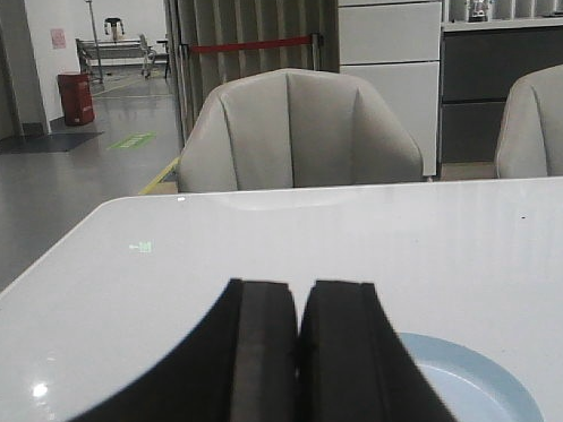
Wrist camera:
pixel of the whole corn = Not in the image
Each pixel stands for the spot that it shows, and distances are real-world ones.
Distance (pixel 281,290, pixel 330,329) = 0.7 inches
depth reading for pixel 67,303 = 23.2 inches
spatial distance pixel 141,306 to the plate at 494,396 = 13.5 inches
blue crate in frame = No
